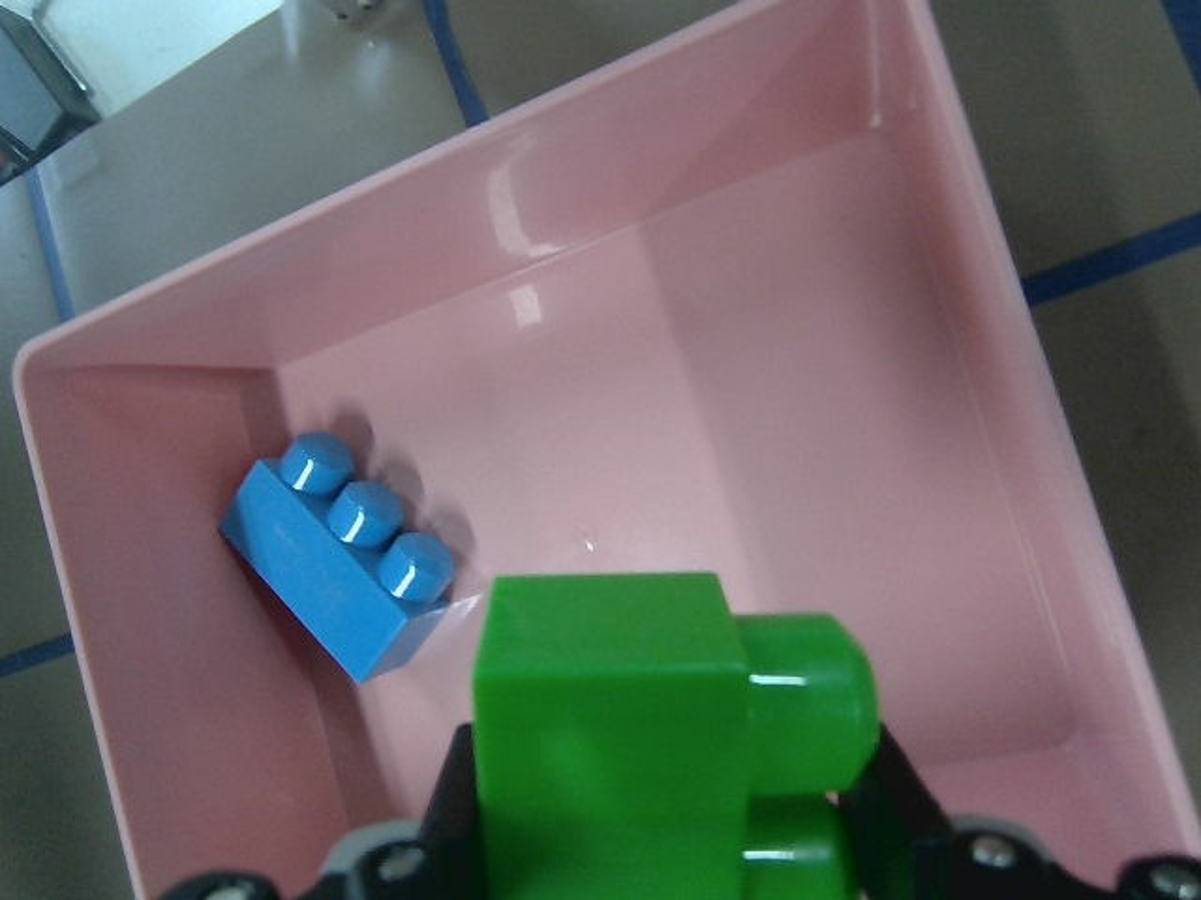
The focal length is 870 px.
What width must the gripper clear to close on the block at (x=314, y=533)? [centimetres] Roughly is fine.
approximately 6 cm
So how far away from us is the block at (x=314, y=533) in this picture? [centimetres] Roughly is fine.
approximately 35 cm
